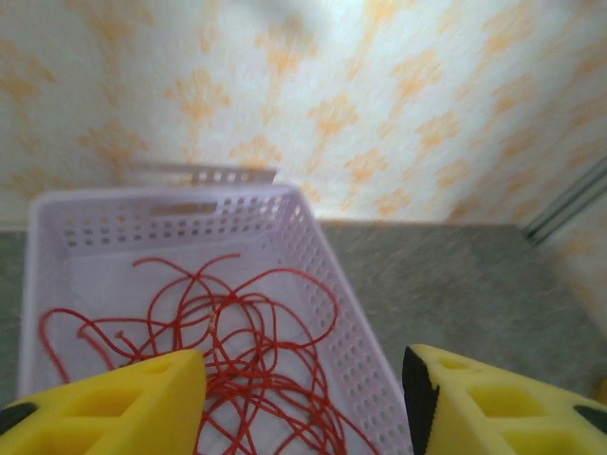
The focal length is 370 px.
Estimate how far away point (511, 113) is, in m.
0.459
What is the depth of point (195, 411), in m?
0.086
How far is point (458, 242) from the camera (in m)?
0.588
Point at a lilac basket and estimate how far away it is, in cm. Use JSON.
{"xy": [334, 285], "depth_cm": 36.7}
